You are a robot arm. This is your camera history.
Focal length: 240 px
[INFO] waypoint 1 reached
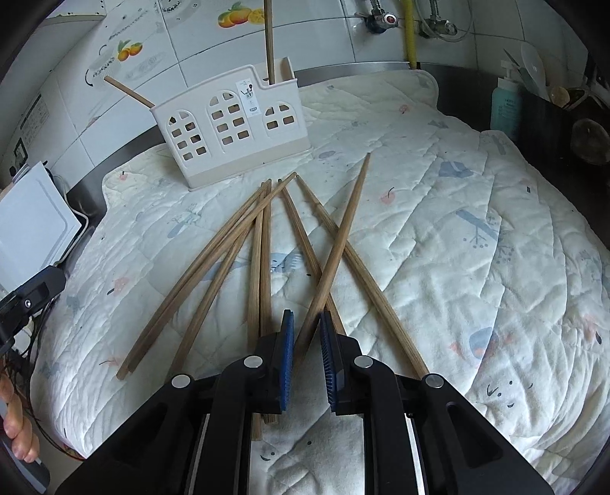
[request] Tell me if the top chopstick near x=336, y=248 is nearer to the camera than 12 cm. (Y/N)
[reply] N
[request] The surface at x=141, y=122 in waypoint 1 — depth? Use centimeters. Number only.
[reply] 35.5
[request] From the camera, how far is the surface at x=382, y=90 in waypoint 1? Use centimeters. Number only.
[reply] 34.7
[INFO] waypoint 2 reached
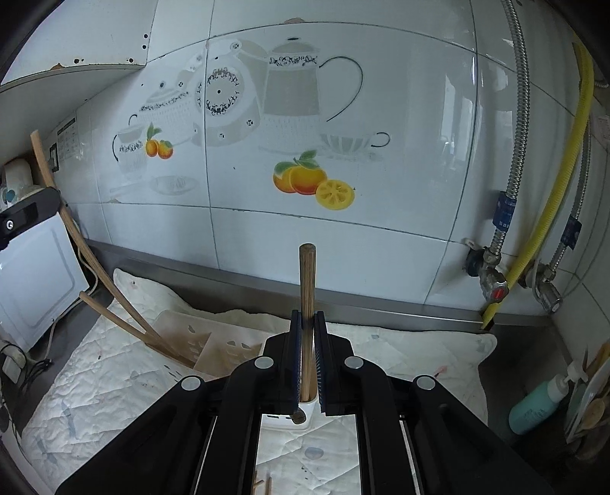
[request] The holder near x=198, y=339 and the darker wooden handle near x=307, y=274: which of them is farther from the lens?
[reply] holder
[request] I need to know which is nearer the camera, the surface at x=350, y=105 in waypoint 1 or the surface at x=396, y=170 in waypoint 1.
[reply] surface at x=396, y=170 in waypoint 1
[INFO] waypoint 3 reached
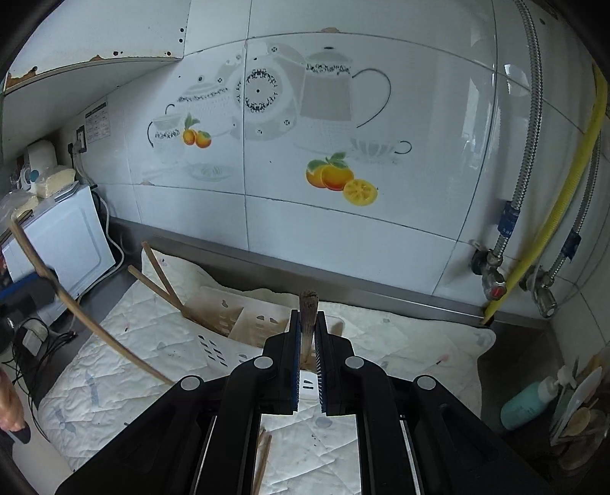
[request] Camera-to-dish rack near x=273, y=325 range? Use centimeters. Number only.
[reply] 30.1
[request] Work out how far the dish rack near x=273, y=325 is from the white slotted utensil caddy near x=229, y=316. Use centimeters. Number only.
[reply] 6.6
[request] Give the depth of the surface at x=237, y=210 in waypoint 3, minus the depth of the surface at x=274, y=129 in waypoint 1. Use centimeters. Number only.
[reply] 10.9
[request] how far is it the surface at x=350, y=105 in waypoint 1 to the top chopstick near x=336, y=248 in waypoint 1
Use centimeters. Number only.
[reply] 35.8
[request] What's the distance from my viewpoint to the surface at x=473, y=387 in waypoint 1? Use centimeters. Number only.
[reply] 8.3
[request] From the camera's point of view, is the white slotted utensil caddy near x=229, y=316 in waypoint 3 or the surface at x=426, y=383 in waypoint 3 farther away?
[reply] white slotted utensil caddy near x=229, y=316 in waypoint 3
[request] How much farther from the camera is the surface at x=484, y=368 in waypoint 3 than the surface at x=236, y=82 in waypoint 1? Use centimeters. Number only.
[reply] 12.4
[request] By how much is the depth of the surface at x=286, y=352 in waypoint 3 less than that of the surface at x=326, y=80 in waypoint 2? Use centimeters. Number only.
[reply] 11.4
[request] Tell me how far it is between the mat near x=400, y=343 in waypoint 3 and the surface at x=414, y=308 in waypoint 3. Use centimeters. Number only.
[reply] 7.4
